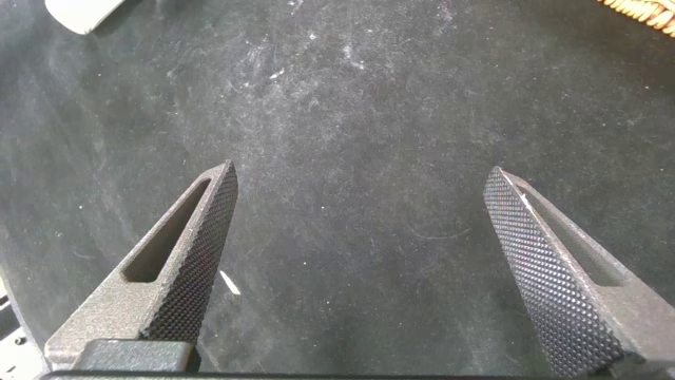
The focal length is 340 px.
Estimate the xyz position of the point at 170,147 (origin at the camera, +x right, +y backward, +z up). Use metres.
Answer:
(-0.129, -0.268, 0.036)

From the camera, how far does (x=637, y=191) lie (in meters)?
0.16

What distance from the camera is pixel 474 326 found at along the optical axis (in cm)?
17.6

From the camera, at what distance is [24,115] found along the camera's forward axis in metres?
0.35

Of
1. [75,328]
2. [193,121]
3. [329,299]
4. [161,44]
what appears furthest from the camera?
[161,44]

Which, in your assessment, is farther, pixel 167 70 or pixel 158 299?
pixel 167 70

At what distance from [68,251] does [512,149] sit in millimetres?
355

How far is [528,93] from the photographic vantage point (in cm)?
18.0

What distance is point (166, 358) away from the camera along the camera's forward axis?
7.1 cm

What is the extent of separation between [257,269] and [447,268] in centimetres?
11.9

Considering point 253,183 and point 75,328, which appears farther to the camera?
point 253,183

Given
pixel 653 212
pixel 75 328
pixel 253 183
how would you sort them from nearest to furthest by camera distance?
pixel 75 328 → pixel 653 212 → pixel 253 183

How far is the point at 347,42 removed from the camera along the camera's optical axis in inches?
8.76

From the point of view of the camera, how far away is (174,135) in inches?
10.54

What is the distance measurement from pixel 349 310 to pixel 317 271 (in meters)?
0.03

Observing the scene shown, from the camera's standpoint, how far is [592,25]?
0.567 ft

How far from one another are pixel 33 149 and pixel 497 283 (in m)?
0.42

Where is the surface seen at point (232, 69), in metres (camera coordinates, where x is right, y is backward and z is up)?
(-0.077, -0.255, 0.093)

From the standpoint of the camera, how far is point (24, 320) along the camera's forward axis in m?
0.31

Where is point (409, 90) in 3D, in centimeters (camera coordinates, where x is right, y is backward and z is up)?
(4.4, -20.4, 6.1)

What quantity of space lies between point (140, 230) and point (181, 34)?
0.16 meters

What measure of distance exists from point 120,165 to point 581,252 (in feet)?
1.04

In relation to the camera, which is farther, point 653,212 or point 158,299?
point 653,212
